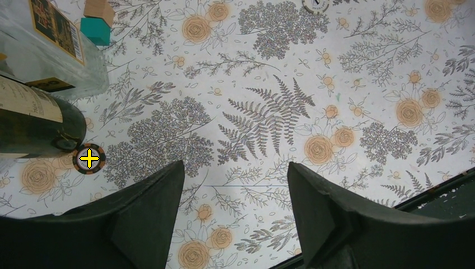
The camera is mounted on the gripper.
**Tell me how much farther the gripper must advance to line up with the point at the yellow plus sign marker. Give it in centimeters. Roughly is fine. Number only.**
9

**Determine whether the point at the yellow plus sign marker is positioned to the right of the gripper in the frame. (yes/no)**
No.

